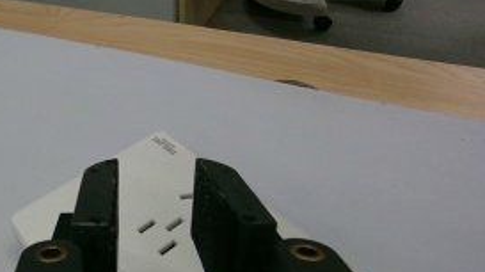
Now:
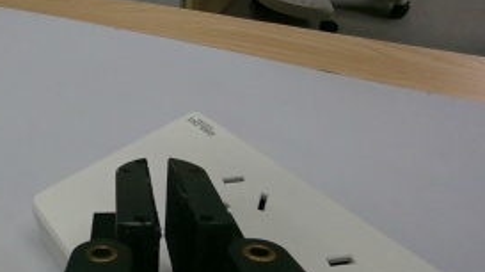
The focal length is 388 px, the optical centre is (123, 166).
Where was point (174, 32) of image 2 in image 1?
[154, 46]
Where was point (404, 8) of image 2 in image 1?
[397, 0]
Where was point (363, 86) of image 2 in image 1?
[324, 97]
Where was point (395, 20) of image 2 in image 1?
[388, 13]
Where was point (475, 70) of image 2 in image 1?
[435, 76]
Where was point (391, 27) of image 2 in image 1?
[385, 20]
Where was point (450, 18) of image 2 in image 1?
[444, 10]
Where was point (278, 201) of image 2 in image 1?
hidden
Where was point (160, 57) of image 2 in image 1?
[137, 74]
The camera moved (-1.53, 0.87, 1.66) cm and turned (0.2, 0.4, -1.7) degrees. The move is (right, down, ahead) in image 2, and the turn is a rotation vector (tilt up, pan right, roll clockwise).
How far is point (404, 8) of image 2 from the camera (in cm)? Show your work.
In image 1: (397, 0)
Lens distortion: small
Corrected for the turn = (397, 0) rotated by (-0.2, -0.4, 1.7) degrees = (397, 11)
Disparity in x = 397 − 404 = -7 px, too small to triangulate
Depth by eye ≈ 160.1 cm
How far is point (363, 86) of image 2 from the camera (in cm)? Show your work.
In image 1: (324, 97)
Lens distortion: small
Corrected for the turn = (324, 97) rotated by (-0.2, -0.4, 1.7) degrees = (322, 105)
Disparity in x = 322 − 363 = -41 px
Pixels from centre = 322 − 123 = 199 px
Depth = (focal length × move right − pixels from centre × move ahead) / disparity = (388 × (-1.53) − 199 × 1.66) / (-41) = (-593.64 − 330.34) / (-41) = -923.98 / (-41) = 22.5 cm
